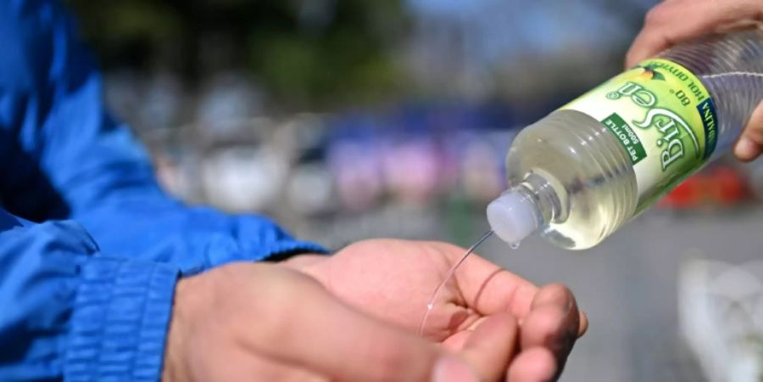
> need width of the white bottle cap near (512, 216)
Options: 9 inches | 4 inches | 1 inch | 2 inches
1 inch
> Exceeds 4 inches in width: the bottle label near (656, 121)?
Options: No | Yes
No
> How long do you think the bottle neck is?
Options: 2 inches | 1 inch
1 inch
